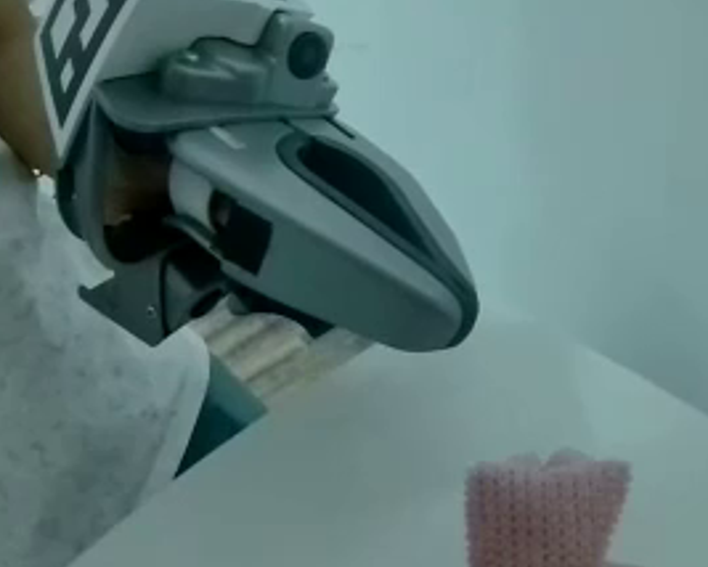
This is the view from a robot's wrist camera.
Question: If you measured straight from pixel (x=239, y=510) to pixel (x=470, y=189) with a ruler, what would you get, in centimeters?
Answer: Best guess: 42.6 centimeters.

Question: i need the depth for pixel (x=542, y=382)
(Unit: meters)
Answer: Roughly 0.182 meters from the viewpoint.

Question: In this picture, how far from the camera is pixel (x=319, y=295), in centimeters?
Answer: Looks like 11.7 centimeters.

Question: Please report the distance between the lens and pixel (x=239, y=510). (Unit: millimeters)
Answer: It's 178 millimeters away.

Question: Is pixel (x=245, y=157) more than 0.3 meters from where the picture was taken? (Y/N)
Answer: N

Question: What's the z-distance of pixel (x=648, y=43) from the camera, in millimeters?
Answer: I'd estimate 250 millimeters.

